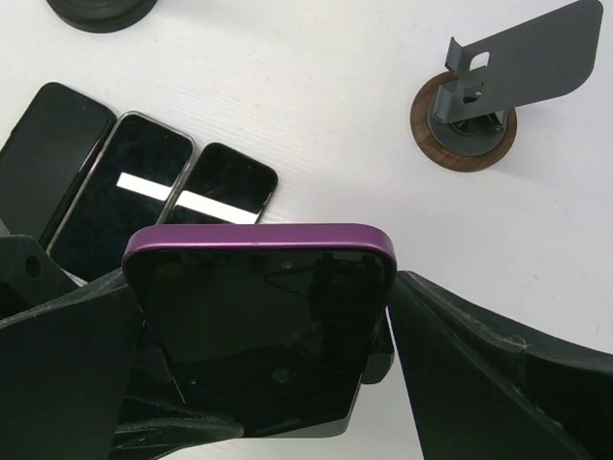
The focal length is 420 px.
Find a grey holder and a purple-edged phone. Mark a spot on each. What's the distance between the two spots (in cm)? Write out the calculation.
Grey holder: pixel (543, 51), depth ≈ 26.7 cm
Purple-edged phone: pixel (260, 295), depth ≈ 11.7 cm
Difference across the image ≈ 22.1 cm
Depth difference = 26.7 - 11.7 = 15.0 cm
Distance = sqrt(difference across the image^2 + depth difference^2) = sqrt(22.1^2 + 15.0^2) = 26.7 cm
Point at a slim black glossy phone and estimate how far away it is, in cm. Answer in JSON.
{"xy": [132, 183], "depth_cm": 35.7}
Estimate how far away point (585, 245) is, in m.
0.358
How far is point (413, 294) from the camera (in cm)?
12.1
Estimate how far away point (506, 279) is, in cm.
35.4
